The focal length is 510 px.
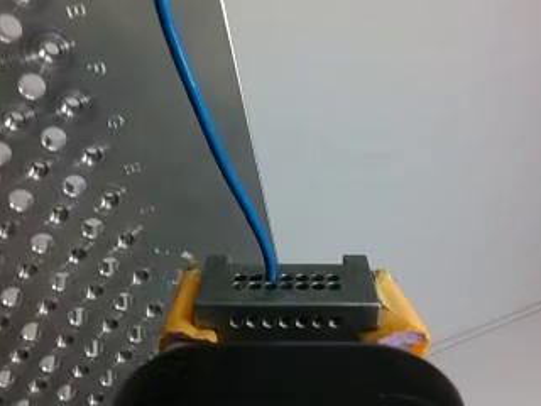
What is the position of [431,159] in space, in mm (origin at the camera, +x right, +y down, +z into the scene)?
(337, -90, 1061)

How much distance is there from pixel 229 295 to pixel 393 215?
1.020 m

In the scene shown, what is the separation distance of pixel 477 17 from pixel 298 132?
39.5cm

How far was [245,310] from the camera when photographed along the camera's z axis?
0.110m

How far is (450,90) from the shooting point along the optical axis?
1002 mm

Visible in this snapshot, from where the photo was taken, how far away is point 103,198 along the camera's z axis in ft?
0.677

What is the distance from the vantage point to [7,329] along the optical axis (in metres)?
0.218

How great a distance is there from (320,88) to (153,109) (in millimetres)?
748

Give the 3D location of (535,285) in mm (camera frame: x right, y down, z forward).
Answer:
(703, 218, 1342)

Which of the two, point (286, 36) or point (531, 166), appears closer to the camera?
point (286, 36)

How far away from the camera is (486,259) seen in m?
1.250

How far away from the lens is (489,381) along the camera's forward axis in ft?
3.915

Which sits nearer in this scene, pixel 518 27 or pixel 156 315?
pixel 156 315

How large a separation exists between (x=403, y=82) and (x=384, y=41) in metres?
0.089

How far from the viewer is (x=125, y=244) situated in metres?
0.219

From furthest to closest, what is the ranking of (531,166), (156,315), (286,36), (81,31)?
(531,166) → (286,36) → (156,315) → (81,31)

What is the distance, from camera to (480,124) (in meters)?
1.061
